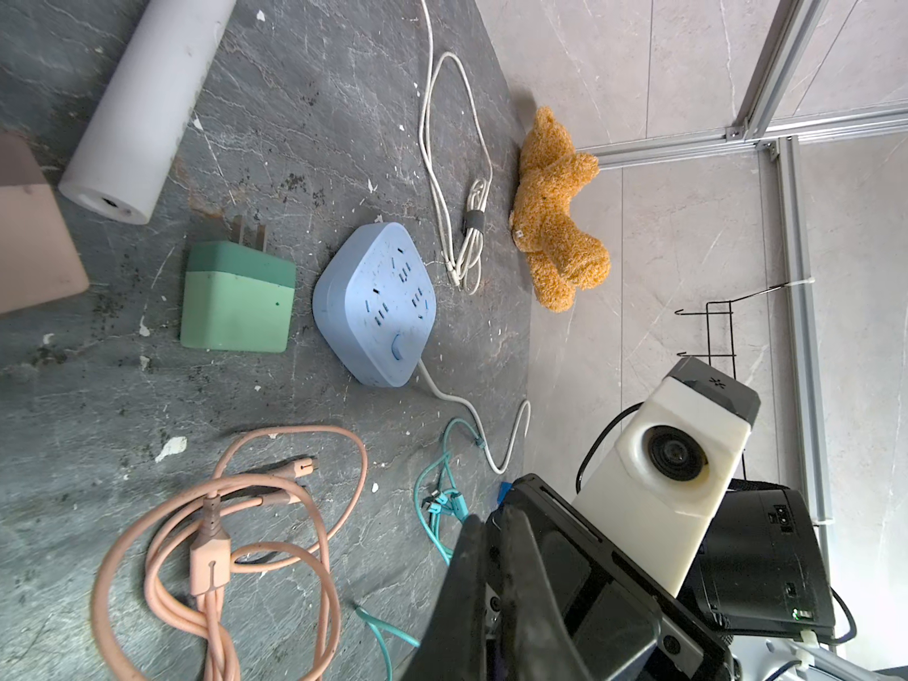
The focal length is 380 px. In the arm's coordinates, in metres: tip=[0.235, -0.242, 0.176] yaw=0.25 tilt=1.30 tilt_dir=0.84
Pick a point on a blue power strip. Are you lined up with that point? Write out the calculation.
Blue power strip: pixel (374, 301)
Spot straight below the gripper: (96, 481)
Gap right in the picture: about 0.120 m
Gap up in the picture: about 0.082 m
Picture right, in the arm's axes = (cos(yaw), sin(yaw)) = (cos(0.25), sin(0.25)) = (0.969, 0.247)
Picture up, in the arm's axes = (-sin(yaw), cos(yaw)) = (-0.247, 0.969)
Move = gap right * picture right + gap up * picture up = 0.120 * (0.969, 0.247) + 0.082 * (-0.247, 0.969) = (0.096, 0.109) m
Goal = tip + move = (0.235, -0.242) + (0.096, 0.109) = (0.331, -0.133) m
Length of the move = sqrt(0.096^2 + 0.109^2) = 0.145 m
Lined up (within 0.02 m)? 0.145 >= 0.02, so no
